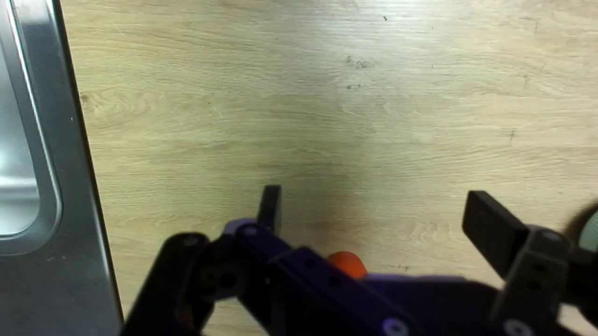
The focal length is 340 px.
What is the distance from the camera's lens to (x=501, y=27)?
1.232 ft

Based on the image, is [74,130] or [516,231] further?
[74,130]

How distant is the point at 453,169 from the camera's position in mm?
428

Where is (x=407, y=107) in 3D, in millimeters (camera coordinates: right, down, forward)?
(125, -73, 408)

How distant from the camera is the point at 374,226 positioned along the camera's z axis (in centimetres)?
45.7

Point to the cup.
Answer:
[348,265]

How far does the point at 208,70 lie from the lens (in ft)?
1.34

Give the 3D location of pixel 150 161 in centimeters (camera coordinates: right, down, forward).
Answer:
(-19.8, -0.9, 44.8)

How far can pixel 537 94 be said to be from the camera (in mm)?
395

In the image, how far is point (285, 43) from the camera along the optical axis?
1.289 ft

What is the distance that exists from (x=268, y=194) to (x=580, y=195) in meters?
0.46

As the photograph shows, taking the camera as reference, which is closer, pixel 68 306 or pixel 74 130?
pixel 74 130

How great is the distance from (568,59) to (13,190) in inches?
28.55

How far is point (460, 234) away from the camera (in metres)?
0.45

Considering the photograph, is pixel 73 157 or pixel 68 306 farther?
pixel 68 306

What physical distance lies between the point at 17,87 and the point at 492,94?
0.58 metres

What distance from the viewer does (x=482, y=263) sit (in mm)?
462

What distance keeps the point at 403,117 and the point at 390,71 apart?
2.24 inches
